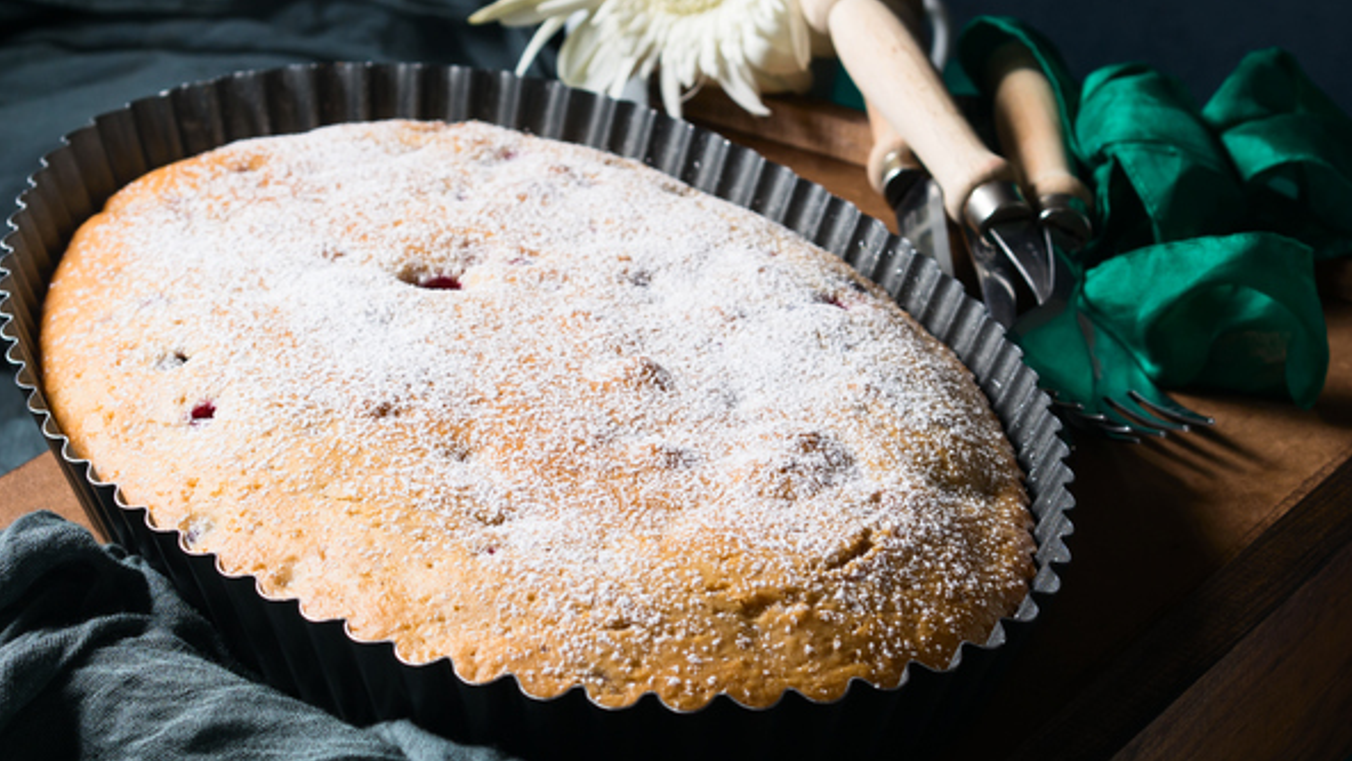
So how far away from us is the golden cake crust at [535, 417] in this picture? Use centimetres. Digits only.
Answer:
53.0
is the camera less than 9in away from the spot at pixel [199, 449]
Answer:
No
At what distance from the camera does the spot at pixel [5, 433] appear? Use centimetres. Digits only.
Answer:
71.5
